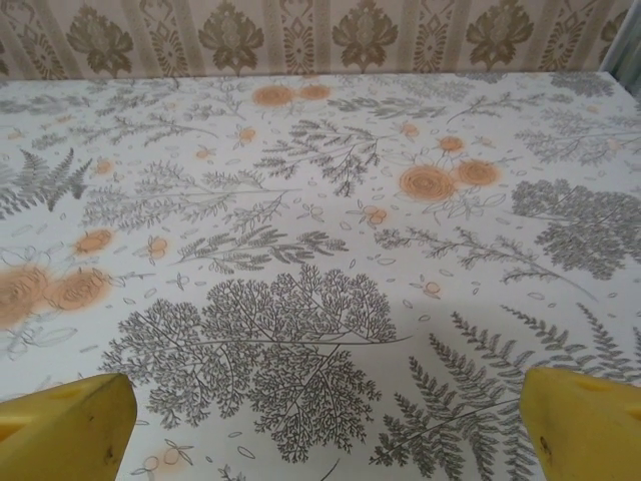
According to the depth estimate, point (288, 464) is seventeen centimetres from the camera.
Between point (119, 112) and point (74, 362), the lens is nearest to point (74, 362).
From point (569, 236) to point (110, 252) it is thirty centimetres.
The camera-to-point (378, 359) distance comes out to twenty centimetres.
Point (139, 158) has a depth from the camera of thirty-two centimetres.
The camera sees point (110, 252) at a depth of twenty-five centimetres.
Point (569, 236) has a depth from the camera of twenty-five centimetres.
